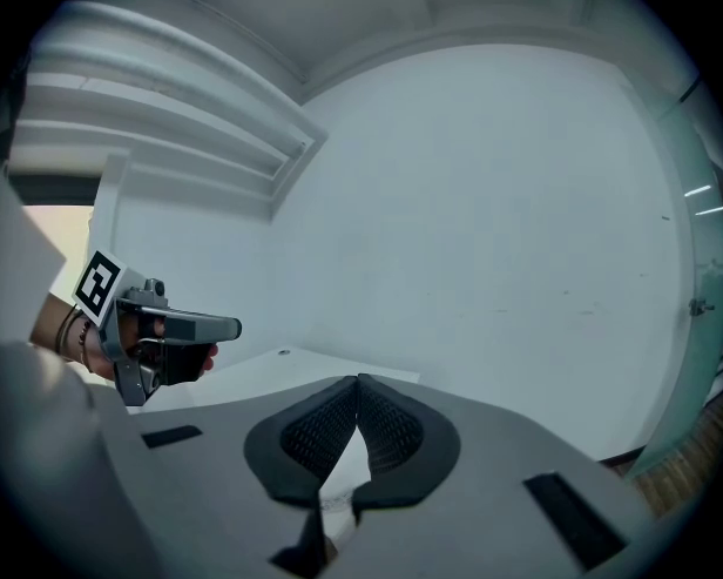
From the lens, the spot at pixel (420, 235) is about 67.8 cm away.
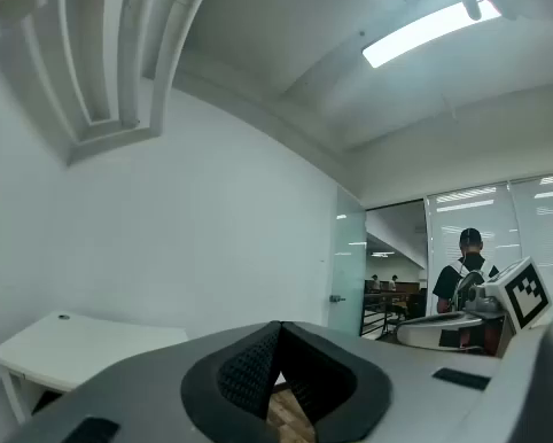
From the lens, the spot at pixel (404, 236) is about 419.0 cm away.
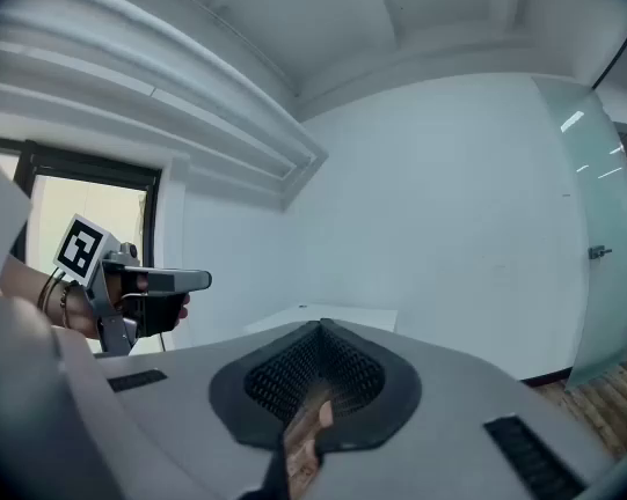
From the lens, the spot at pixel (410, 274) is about 106.8 cm away.
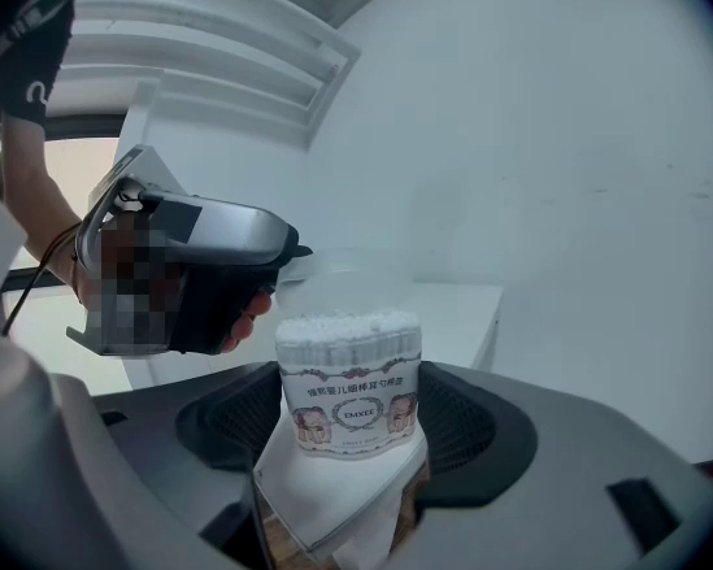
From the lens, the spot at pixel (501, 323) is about 51.3 cm away.
